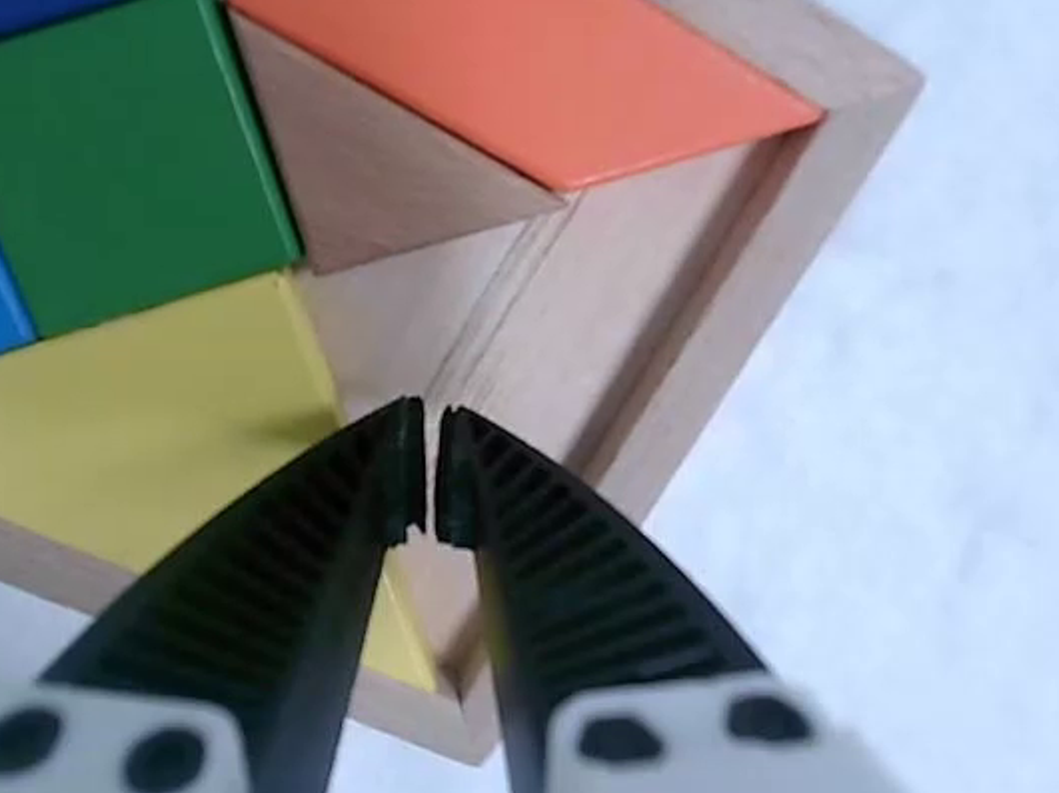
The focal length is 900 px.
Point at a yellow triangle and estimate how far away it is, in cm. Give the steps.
Location: (114, 428)
Edges: (50, 339), (121, 564)
Apparent span = √((121 − 50)² + (564 − 339)²) = 236 px
Actual span ≈ 3.5 cm
Depth = focal length × actual span ÷ apparent span = 900 × 3.5 ÷ 236 = 13.3 cm
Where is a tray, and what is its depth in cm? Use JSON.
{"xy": [742, 298], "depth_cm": 12.6}
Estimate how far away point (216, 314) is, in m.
0.12
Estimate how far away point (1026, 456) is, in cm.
14.4
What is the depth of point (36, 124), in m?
0.11
